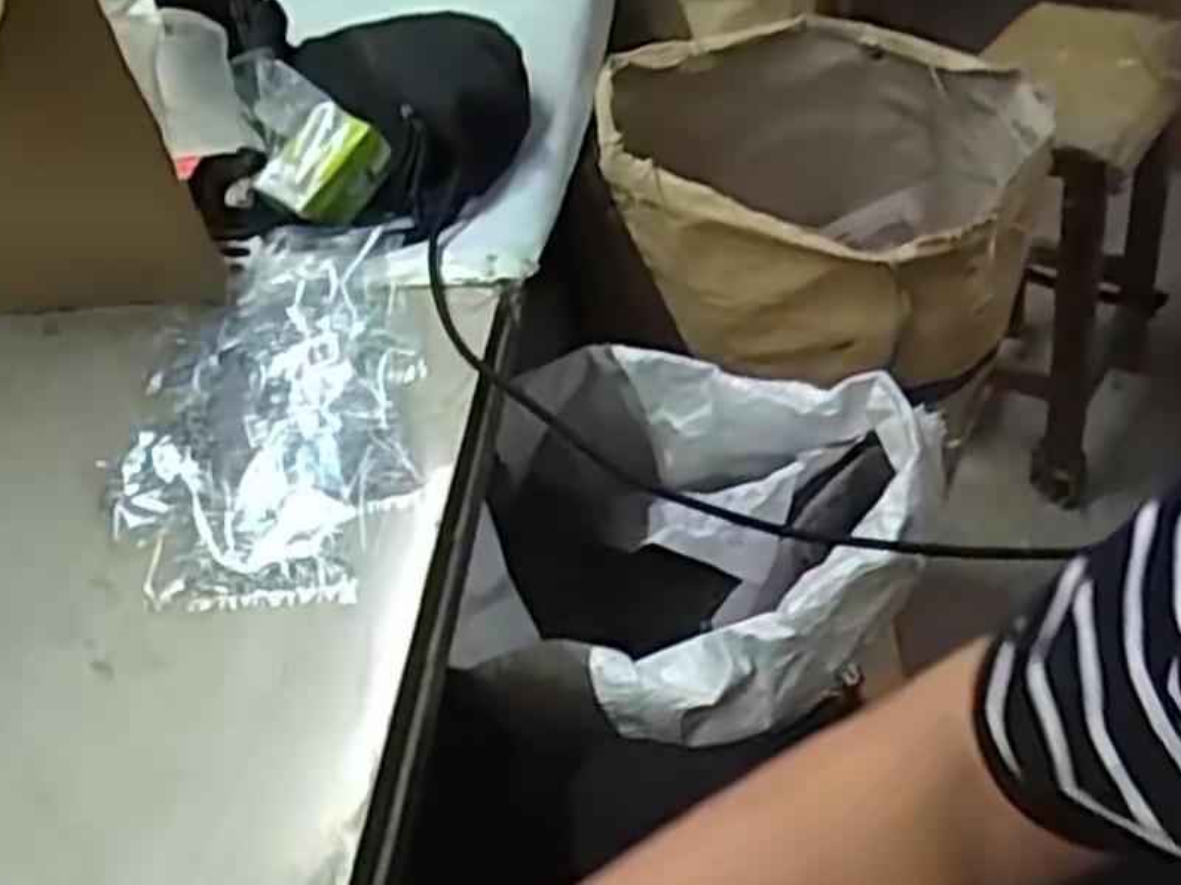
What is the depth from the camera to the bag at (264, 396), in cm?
61.1
